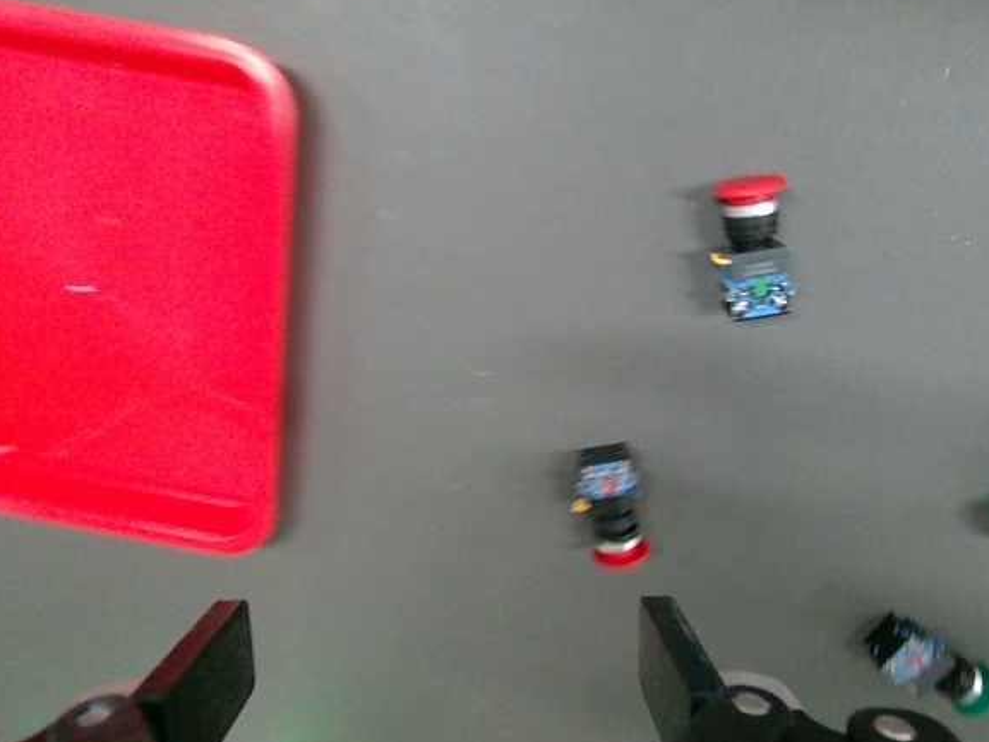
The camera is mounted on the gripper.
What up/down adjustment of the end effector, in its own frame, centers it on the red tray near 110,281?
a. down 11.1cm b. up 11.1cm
b

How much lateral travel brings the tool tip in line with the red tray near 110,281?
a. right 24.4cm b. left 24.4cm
b

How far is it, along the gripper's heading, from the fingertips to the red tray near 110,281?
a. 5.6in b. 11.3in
b

